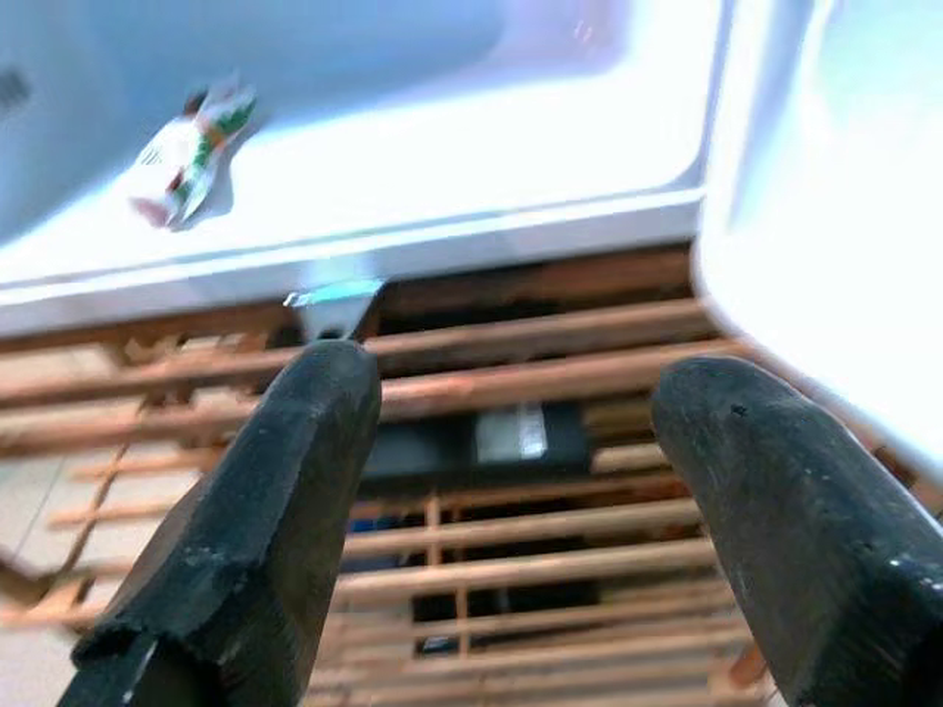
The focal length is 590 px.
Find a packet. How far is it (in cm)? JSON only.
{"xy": [187, 148], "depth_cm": 31.1}
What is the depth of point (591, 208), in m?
0.259
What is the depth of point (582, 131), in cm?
28.9
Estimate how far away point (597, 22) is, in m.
0.324
